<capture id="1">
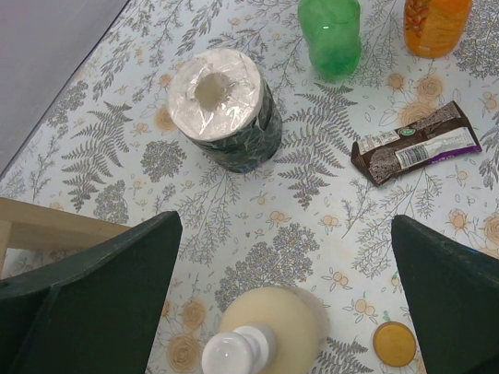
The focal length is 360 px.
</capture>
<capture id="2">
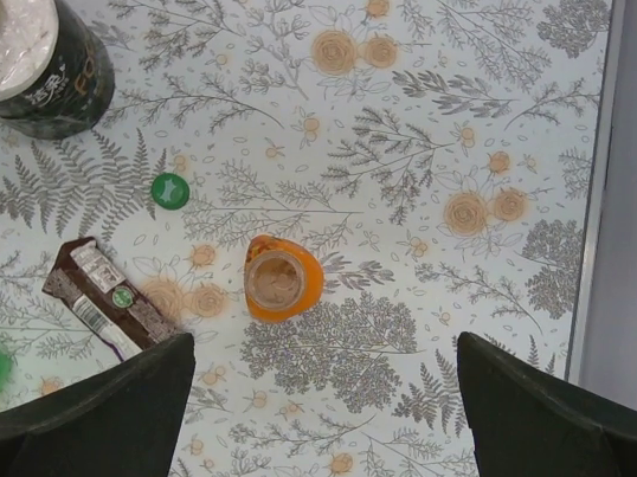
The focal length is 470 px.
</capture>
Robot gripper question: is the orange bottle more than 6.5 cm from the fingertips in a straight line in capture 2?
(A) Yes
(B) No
A
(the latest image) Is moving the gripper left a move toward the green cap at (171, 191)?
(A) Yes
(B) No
A
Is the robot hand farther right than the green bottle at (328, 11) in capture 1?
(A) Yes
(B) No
B
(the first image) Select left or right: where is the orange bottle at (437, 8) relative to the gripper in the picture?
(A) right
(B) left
A
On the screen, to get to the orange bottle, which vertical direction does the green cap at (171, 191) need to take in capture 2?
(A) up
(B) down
B
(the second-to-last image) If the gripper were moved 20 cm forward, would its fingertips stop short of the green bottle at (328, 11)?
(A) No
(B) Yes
B
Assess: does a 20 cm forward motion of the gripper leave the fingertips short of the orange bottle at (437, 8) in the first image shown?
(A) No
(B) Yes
B
